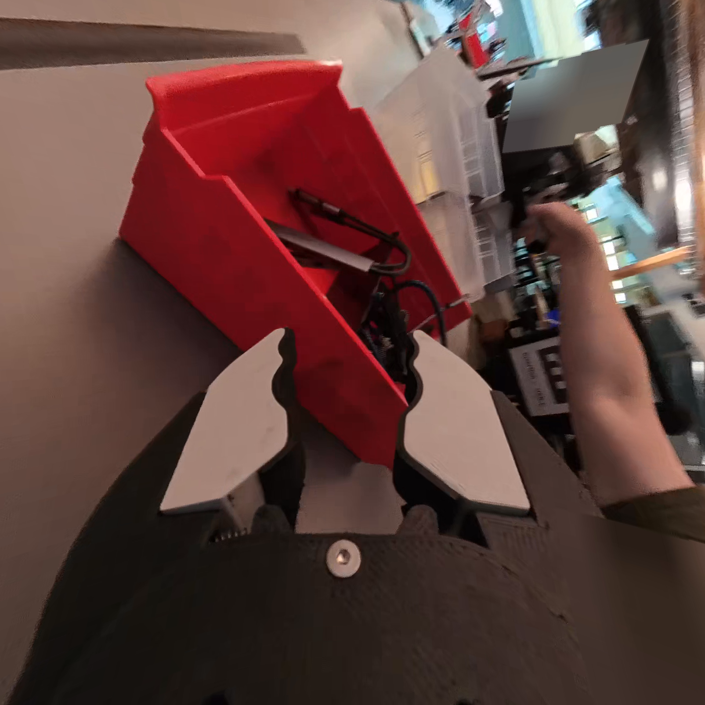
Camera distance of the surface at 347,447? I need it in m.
0.280 metres.
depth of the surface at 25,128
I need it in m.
0.156 metres.
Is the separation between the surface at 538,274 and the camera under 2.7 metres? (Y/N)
N.
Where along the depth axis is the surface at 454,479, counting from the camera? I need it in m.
0.066 metres.
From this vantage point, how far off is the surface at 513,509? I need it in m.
0.061 metres.
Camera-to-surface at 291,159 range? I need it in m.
0.294 metres.
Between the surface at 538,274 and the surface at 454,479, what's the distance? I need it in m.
5.074 metres.
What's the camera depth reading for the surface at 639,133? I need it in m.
4.585 metres.
